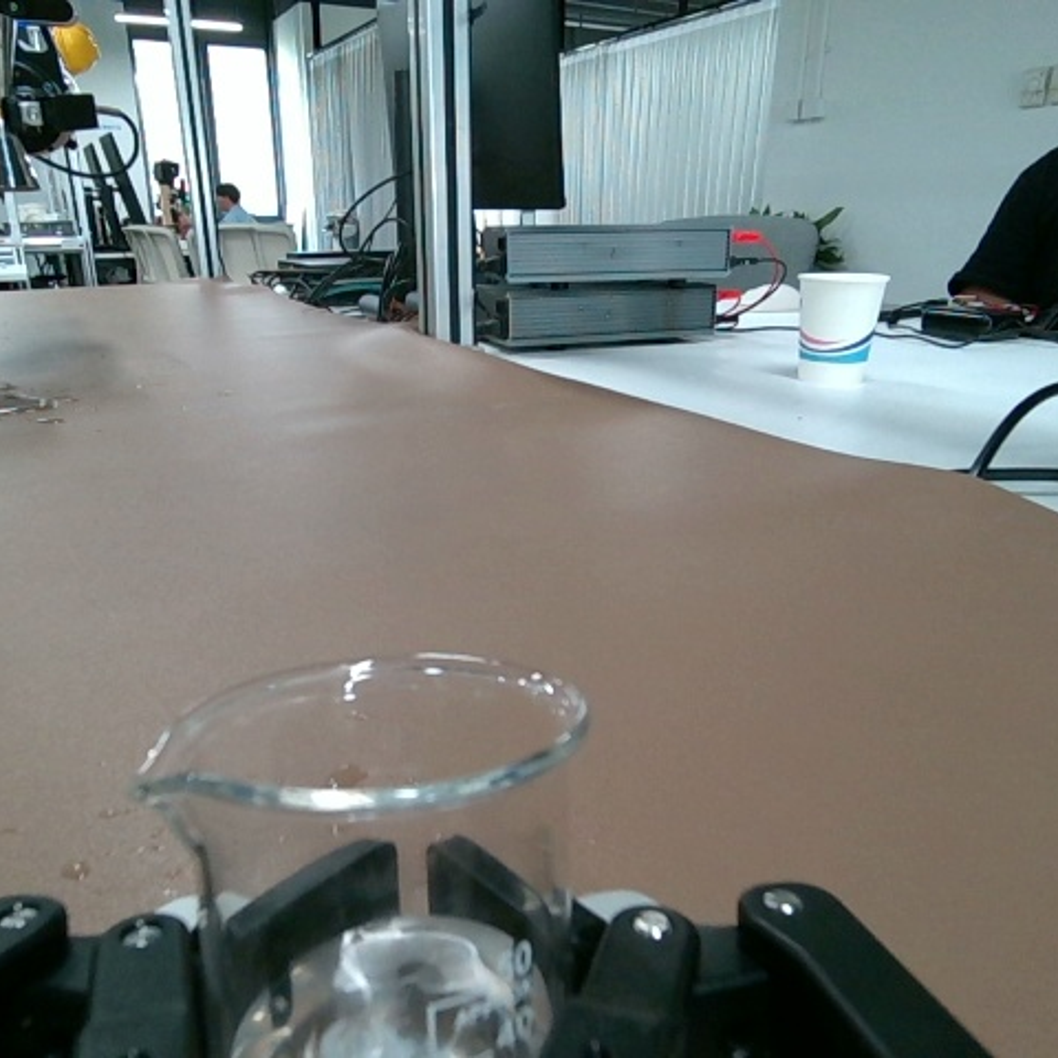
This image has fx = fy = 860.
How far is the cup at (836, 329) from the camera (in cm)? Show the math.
True size ≈ 5.5 cm
Edge pixels: (801, 329), (873, 329)
Size in the image = 873 - 801 = 72 px
Distance from the camera = focal length * true size / size in the image = 860 * 5.5 / 72 = 65.7 cm
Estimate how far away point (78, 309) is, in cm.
124.2
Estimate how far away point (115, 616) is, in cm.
28.6
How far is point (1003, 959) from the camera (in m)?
0.15
